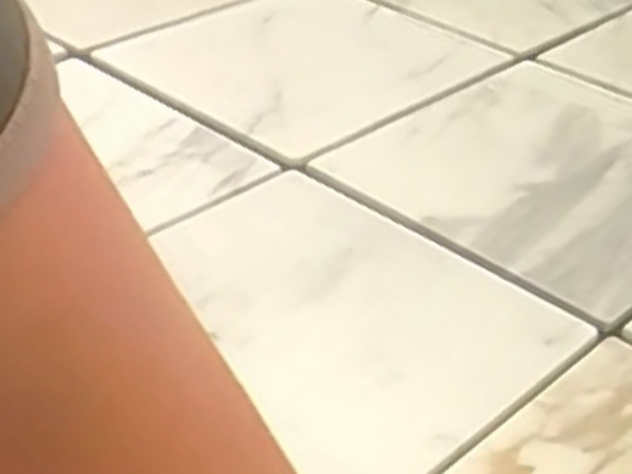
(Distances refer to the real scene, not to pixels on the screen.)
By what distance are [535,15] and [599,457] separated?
629 millimetres

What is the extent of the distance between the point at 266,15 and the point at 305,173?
342 mm

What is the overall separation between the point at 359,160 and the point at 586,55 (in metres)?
0.300

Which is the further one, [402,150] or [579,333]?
[402,150]

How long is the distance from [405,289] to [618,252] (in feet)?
0.527

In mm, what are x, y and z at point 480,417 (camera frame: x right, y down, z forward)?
(95, 105, 578)

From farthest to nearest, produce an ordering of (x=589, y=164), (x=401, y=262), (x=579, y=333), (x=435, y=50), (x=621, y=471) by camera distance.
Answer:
1. (x=435, y=50)
2. (x=589, y=164)
3. (x=401, y=262)
4. (x=579, y=333)
5. (x=621, y=471)

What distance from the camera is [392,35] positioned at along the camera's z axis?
1082 millimetres

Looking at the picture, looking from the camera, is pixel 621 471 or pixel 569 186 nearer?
pixel 621 471

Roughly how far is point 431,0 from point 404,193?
0.394 m

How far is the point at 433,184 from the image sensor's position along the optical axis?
79.3cm

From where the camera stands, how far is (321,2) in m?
1.135

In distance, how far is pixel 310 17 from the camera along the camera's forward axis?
3.697ft

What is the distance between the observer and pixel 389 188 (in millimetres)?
791

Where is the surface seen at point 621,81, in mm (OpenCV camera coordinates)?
(289, -148, 938)

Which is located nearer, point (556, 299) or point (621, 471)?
point (621, 471)

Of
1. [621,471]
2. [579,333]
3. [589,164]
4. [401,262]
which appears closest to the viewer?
[621,471]

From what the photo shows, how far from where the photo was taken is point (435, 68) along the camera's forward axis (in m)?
0.999

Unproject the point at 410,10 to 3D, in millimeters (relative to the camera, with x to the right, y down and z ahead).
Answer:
(101, -243, 1087)

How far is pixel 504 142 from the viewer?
2.822 ft

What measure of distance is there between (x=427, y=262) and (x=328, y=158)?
149 mm

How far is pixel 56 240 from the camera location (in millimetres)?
176

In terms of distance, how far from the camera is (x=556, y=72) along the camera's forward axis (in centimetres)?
96.2
